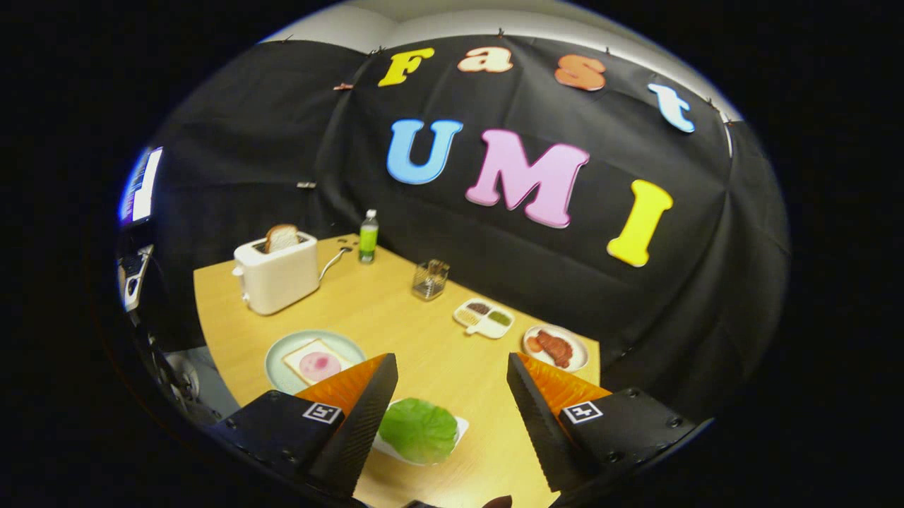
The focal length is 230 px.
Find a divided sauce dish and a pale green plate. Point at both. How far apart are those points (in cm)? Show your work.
Divided sauce dish: at (483, 317), depth ≈ 63.3 cm
Pale green plate: at (279, 353), depth ≈ 31.0 cm
Gap in the image plane ≈ 41.4 cm
Depth gap = 63.3 − 31.0 = 32.3 cm
Distance = √(gap in the image plane² + depth gap²) = √(41.4² + 32.3²) = 52.5 cm
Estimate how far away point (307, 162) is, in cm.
95.1
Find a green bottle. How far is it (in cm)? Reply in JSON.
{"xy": [367, 237], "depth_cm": 77.7}
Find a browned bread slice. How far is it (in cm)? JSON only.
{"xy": [282, 237], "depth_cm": 41.9}
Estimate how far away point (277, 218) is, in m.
0.93
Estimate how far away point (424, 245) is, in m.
0.92
